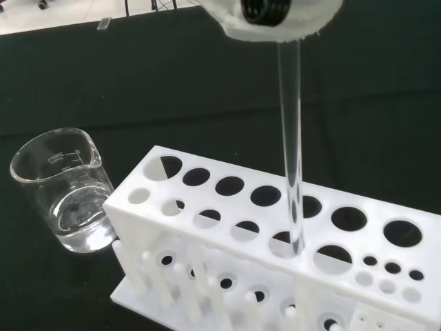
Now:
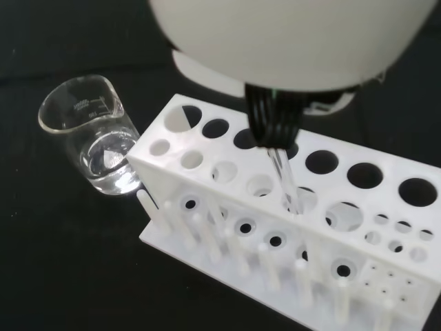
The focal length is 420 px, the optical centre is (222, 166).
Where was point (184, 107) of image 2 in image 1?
[162, 159]
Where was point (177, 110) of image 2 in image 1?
[156, 160]
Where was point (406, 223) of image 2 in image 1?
[395, 264]
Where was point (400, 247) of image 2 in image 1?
[392, 288]
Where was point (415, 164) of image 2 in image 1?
[397, 207]
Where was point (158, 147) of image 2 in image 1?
[137, 195]
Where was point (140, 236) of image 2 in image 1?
[111, 296]
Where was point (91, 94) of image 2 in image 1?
[66, 147]
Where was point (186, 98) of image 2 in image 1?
[165, 149]
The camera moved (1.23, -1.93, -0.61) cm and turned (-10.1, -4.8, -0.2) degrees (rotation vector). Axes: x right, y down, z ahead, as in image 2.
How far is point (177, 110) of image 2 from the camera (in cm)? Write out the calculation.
Match in image 1: (156, 160)
Lens distortion: small
Corrected for the turn = (156, 160) rotated by (10.1, 4.8, 0.2) degrees = (191, 85)
Parallax in y = 85 - 110 = -25 px
Pixels from centre = 85 - 166 = -81 px
Depth = (focal length * move down - pixels from centre * move ahead) / parallax = (420 * (-1.93) - (-81) * (-0.61)) / (-25) = (-810.6 - 49.41) / (-25) = -860.01 / (-25) = 34.4 cm
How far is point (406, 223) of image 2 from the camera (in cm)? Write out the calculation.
Match in image 1: (395, 264)
Lens distortion: small
Corrected for the turn = (395, 264) rotated by (10.1, 4.8, 0.2) degrees = (432, 191)
Parallax in y = 191 - 223 = -32 px
Pixels from centre = 191 - 166 = 25 px
Depth = (focal length * move down - pixels from centre * move ahead) / parallax = (420 * (-1.93) - 25 * (-0.61)) / (-32) = (-810.6 - (-15.25)) / (-32) = -795.35 / (-32) = 24.9 cm
